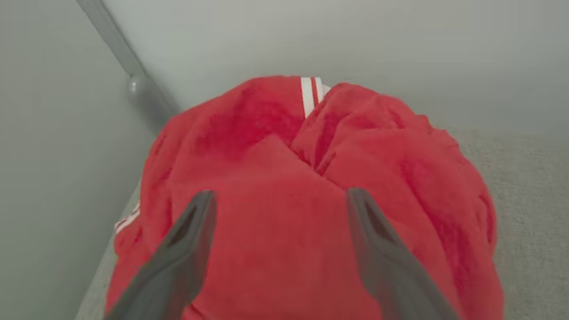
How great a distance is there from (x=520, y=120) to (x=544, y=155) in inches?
5.62

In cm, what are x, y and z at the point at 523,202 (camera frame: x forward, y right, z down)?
(23.3, 17.8, 3.1)

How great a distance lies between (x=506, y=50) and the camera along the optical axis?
0.320m

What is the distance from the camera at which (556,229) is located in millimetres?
218

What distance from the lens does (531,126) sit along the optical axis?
377 millimetres

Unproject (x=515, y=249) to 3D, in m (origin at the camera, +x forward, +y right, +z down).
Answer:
(0.211, 0.156, 0.060)

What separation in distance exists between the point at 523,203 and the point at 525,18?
17.8 cm

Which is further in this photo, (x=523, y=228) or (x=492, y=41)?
(x=492, y=41)

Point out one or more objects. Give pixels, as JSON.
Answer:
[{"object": "garment", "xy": [299, 231]}]

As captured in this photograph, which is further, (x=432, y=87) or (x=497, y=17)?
(x=432, y=87)

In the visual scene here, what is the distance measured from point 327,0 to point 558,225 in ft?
0.944

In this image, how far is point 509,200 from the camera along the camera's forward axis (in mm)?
235

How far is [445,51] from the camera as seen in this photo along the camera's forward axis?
34.3 centimetres

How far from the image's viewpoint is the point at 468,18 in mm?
309

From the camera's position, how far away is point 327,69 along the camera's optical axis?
413 mm

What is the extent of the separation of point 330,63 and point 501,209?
0.253 meters

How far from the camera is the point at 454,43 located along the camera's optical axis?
0.332 m
